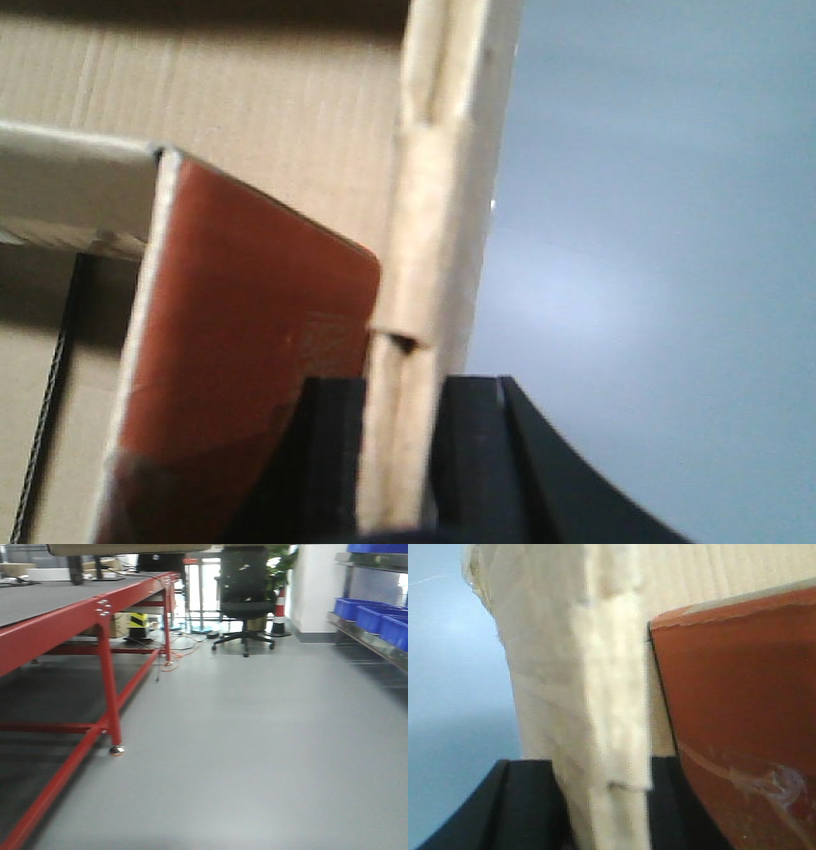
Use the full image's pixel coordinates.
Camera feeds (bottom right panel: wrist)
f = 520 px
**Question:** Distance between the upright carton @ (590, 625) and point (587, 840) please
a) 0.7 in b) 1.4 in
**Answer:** b

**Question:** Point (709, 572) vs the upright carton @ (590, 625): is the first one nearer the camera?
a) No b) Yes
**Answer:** a

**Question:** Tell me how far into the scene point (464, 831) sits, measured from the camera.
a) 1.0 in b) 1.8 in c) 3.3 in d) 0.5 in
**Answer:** c

